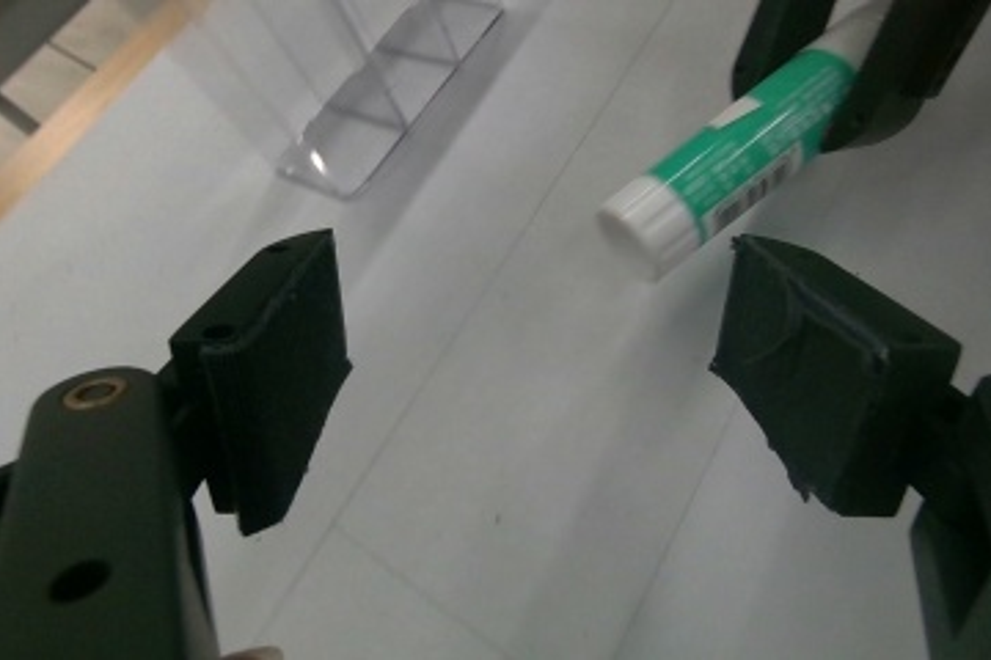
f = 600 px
- breadth of the green label: 0.019 m
